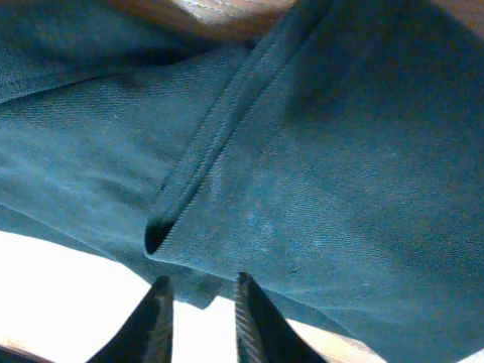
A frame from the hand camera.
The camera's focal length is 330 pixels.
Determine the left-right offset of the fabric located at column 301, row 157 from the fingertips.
4 cm to the right.
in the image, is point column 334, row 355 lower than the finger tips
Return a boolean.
True.
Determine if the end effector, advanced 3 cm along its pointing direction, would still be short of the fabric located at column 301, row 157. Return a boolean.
True
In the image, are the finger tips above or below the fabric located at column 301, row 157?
Below.
